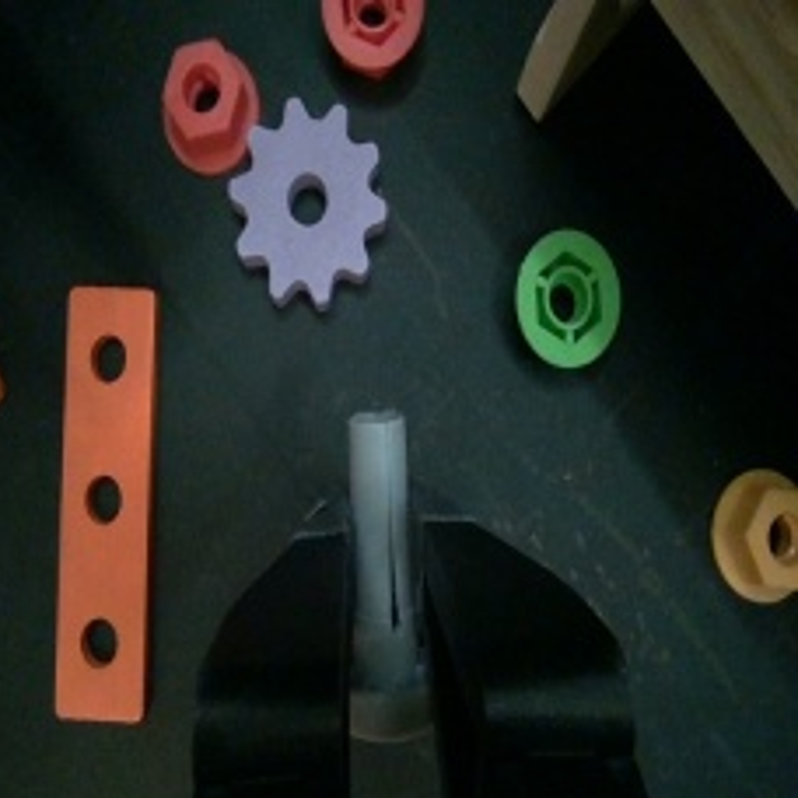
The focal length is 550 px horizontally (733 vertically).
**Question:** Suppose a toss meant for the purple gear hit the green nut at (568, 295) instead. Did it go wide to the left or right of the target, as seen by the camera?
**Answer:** right

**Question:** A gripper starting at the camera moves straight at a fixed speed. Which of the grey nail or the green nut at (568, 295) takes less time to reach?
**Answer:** the grey nail

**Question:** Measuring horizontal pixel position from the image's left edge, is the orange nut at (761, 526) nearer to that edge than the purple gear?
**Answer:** no

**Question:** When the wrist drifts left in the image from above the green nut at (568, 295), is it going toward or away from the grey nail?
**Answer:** toward

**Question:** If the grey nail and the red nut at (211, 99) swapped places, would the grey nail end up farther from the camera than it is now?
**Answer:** yes

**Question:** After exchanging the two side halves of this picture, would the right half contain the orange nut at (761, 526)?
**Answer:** no

